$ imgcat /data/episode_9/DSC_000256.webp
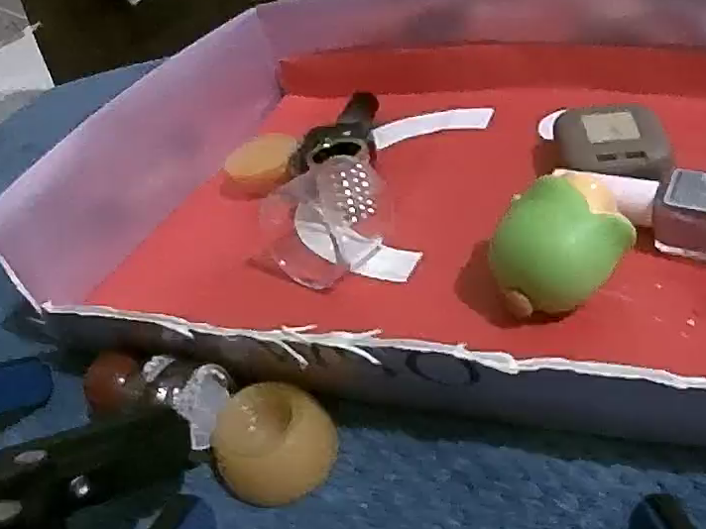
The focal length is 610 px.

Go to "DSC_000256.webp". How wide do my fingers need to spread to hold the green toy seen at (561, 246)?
About 4.1 centimetres.
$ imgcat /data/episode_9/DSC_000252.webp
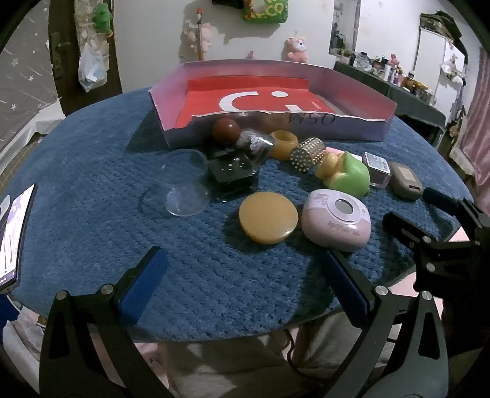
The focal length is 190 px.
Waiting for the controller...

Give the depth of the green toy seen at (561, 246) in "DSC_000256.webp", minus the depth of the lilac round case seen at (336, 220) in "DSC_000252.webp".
7.2 centimetres.
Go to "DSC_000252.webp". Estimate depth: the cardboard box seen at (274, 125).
About 18.8 centimetres.
